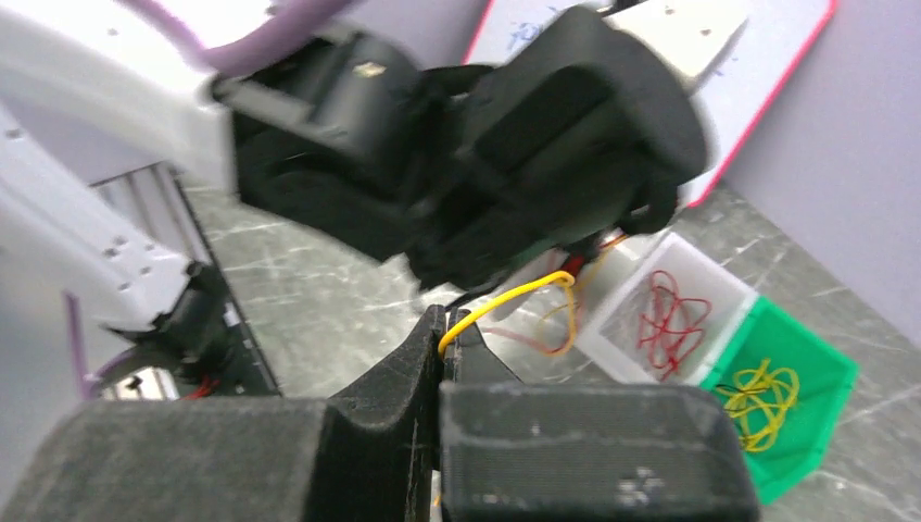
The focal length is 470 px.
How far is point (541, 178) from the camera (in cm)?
16.9
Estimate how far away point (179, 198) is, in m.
0.610
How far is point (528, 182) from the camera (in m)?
0.172
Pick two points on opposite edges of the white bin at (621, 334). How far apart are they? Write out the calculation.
Actual size ~ 13.0 cm
Edge pixels: (612, 286), (720, 354)
Apparent size = sqrt((720 - 612)**2 + (354 - 286)**2) = 128 px
